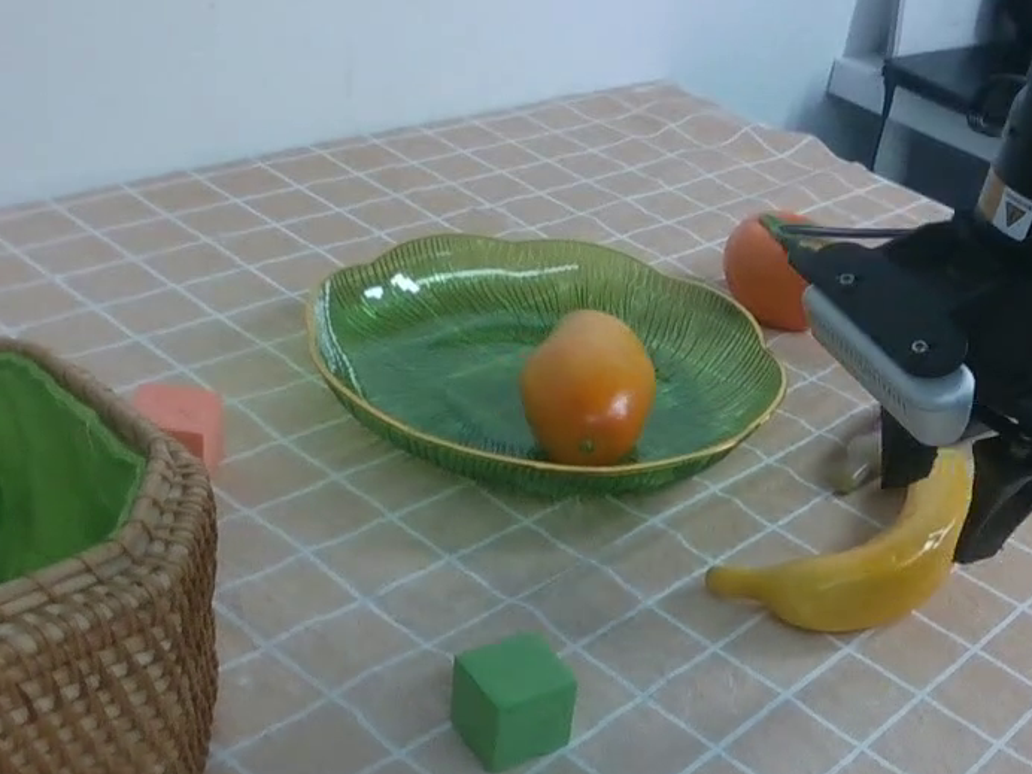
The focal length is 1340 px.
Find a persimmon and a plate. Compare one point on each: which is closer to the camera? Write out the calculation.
Persimmon: at (585, 370), depth ~ 65.9 cm
Plate: at (433, 318), depth ~ 78.0 cm
Compare the depths: 65.9 < 78.0
Closer: persimmon
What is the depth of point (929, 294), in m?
0.50
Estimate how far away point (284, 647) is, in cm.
56.2
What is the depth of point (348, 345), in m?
0.73
